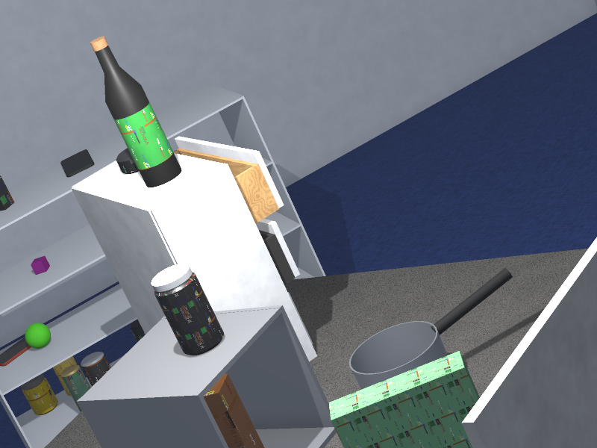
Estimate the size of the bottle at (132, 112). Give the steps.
True size ≈ 30.7 cm
Edge pixels: (96, 38), (166, 182)
Size in pixels = √((166 − 96)² + (182 − 38)²) = 160 px
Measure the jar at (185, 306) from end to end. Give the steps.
True size ≈ 15.7 cm
Edge pixels: (166, 268), (207, 350)
Size in pixels = √((207 − 166)² + (350 − 268)²) = 92 px
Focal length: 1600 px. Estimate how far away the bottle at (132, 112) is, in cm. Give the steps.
Distance = focal length × true size ÷ size in pixels = 1600 × 30.7 ÷ 160 = 307.0 cm
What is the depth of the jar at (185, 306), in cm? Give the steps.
Distance = focal length × true size ÷ size in pixels = 1600 × 15.7 ÷ 92 = 273.0 cm
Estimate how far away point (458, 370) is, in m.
2.534
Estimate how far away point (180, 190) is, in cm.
300.3
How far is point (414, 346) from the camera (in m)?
2.937
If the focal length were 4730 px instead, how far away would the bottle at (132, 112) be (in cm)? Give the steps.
Distance = focal length × true size ÷ size in pixels = 4730 × 30.7 ÷ 160 = 907.6 cm
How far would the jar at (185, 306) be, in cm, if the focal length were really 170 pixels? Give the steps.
Distance = focal length × true size ÷ size in pixels = 170 × 15.7 ÷ 92 = 29.0 cm
